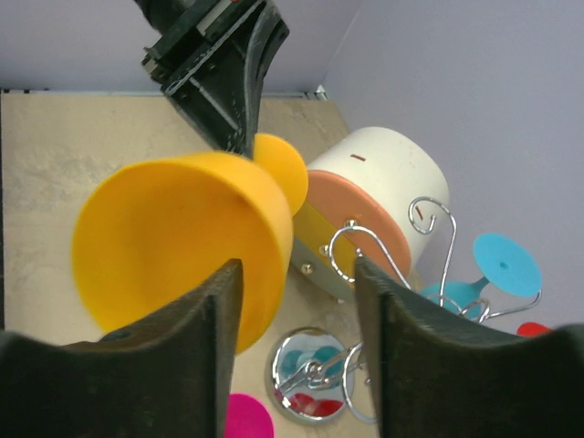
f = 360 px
Prompt: Estimate the camera's range to the point at 288,380.
Response: 21.3 inches

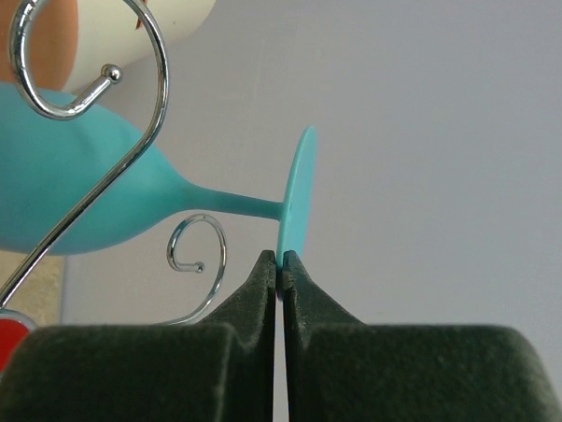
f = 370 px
Prompt: Estimate the camera's range to the point at 190,75.
Response: 17.8 inches

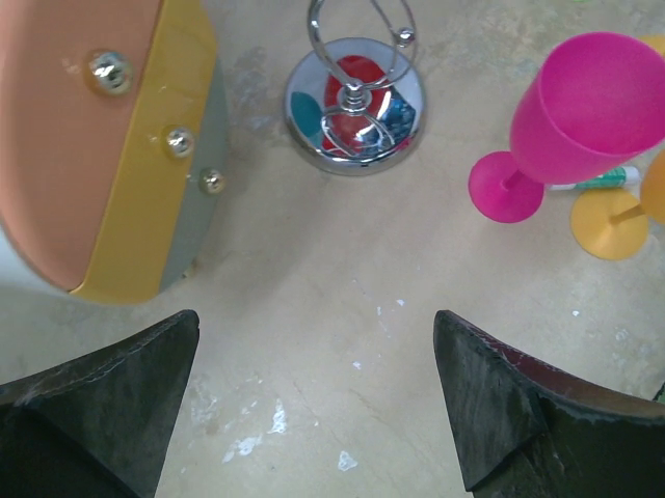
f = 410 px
Prompt: Estimate the camera's range to the point at 259,145.
Response: 16.4 inches

